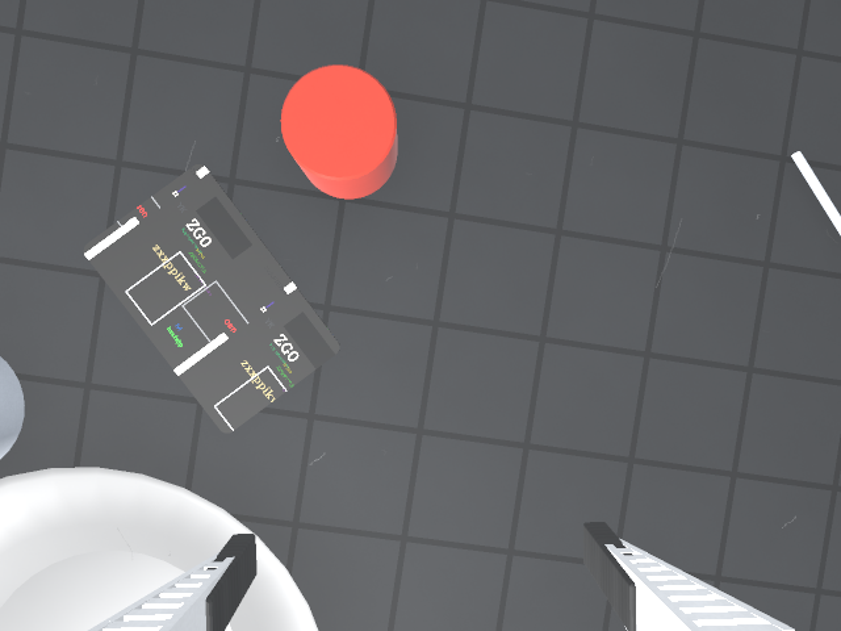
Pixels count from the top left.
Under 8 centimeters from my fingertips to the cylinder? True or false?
false

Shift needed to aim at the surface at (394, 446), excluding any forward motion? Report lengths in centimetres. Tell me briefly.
0.9 centimeters left and 1.6 centimeters up to line up with the surface at (394, 446).

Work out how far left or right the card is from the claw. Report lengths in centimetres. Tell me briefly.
Just about 7.6 centimeters left.

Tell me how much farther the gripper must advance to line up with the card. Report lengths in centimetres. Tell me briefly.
4.1 centimeters ahead.

